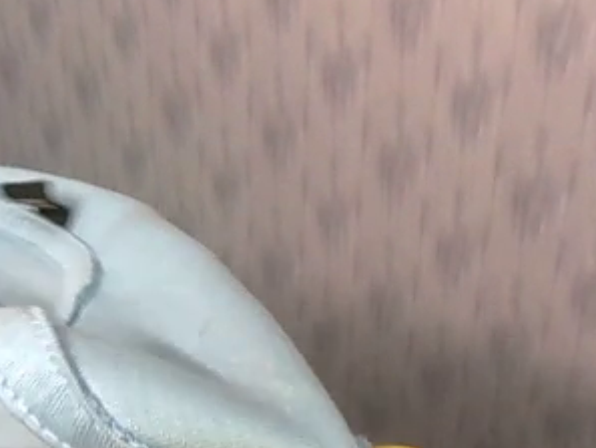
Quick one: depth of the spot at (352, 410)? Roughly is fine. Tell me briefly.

Its depth is about 77 cm.

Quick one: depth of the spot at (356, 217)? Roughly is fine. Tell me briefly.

Its depth is about 68 cm.

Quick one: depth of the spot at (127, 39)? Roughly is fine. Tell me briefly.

Its depth is about 75 cm.

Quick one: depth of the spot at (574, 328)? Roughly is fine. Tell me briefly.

Its depth is about 61 cm.

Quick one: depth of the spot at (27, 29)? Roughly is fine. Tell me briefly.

Its depth is about 82 cm.

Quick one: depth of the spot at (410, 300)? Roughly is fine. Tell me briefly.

Its depth is about 68 cm.

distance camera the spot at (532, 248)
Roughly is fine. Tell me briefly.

60 cm or so.

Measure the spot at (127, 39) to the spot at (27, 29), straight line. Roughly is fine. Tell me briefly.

14 cm or so.

